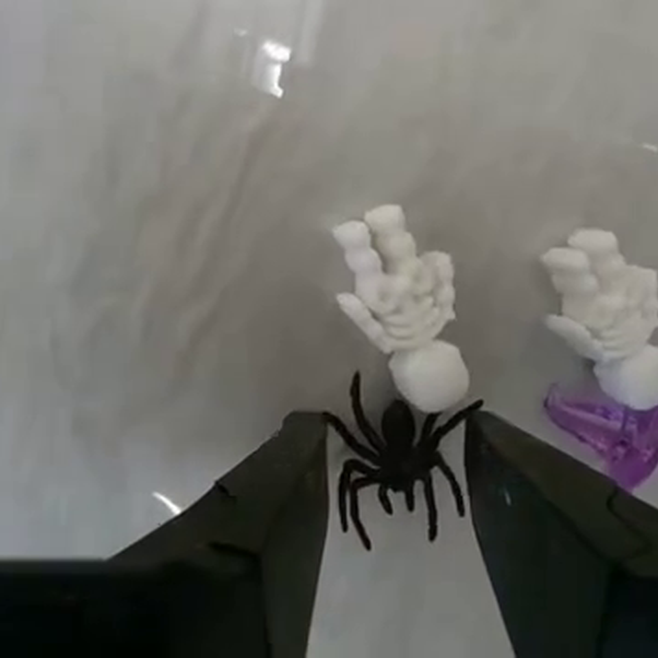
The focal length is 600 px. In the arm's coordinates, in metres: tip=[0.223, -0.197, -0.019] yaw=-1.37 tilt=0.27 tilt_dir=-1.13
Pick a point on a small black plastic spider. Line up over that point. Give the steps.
Small black plastic spider: pixel (397, 452)
Going straight down, the gripper lands at: (397, 436)
Gap right in the image ~ -0.005 m
Gap up in the image ~ 0.005 m (measured parallel to the ground, though from here the point appears below the landing spot)
Image right, in the arm's axes = (cos(yaw), sin(yaw)) = (cos(-1.37), sin(-1.37)) = (0.199, -0.980)
Image up, in the arm's axes = (-sin(yaw), cos(yaw)) = (0.980, 0.199)
Move = gap right * image right + gap up * image up = -0.005 * (0.199, -0.980) + 0.005 * (0.980, 0.199) = (0.004, 0.006) m
Goal = tip + move = (0.223, -0.197) + (0.004, 0.006) = (0.227, -0.191) m
Length of the move = sqrt(0.004**2 + 0.006**2) = 0.007 m
Lined up before moving (within 0.02 m)? 0.007 < 0.02, so yes
